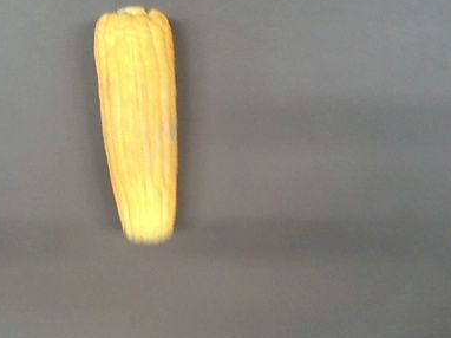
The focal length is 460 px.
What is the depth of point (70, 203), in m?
0.350
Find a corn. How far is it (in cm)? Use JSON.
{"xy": [137, 125], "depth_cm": 28.9}
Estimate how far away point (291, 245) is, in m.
0.365
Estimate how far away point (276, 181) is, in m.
0.349
